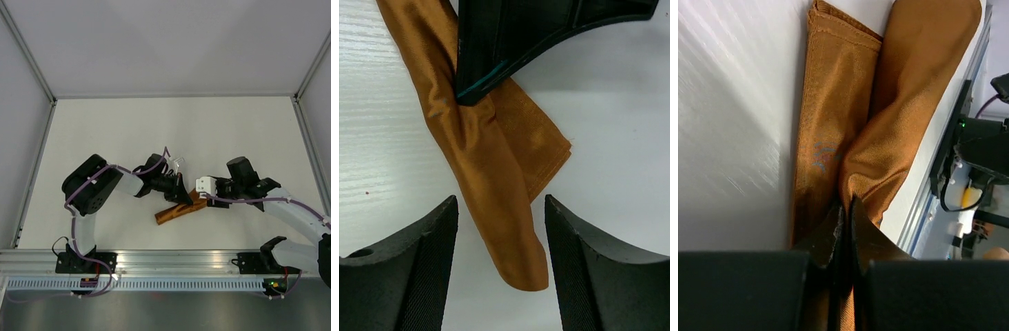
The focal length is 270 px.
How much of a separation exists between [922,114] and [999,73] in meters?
0.59

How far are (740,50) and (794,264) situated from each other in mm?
74

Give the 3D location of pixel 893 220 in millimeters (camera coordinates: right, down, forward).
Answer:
(49, 55, 266)

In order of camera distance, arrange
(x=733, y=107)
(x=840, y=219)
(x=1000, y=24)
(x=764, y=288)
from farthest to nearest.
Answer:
(x=1000, y=24) > (x=840, y=219) > (x=733, y=107) > (x=764, y=288)

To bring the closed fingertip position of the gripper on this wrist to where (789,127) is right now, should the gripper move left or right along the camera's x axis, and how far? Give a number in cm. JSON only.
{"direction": "left", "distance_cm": 2.3}

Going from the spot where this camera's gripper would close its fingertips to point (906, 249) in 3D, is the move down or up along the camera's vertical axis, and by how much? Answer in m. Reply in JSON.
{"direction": "down", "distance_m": 0.080}

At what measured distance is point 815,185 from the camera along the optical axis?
12.9 cm

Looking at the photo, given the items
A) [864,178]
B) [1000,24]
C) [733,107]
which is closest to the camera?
[733,107]

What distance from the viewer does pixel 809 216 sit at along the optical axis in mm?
131

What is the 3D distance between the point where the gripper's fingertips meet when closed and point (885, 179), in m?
0.03

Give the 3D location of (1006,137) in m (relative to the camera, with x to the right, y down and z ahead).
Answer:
(0.105, -0.018, 0.172)

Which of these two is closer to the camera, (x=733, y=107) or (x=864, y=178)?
(x=733, y=107)

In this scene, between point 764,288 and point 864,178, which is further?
point 864,178

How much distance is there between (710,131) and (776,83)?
3.1 cm

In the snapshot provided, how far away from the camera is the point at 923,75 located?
0.15 m

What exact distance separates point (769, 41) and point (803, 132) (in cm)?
3.7

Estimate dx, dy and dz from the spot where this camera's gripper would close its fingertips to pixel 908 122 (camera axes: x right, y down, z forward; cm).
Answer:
(3.6, -4.4, 0.2)

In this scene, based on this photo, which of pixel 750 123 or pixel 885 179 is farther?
pixel 885 179

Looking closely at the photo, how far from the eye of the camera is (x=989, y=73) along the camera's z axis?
2.056ft

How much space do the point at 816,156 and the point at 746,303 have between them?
9.6 centimetres

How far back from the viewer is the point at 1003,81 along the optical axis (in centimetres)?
12.1

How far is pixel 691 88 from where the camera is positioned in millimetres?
74

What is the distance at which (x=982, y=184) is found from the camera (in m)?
0.71

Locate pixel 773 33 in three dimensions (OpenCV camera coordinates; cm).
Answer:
(-2.4, -4.5, 9.3)

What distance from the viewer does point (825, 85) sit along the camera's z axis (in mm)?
119

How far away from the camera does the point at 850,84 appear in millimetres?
138
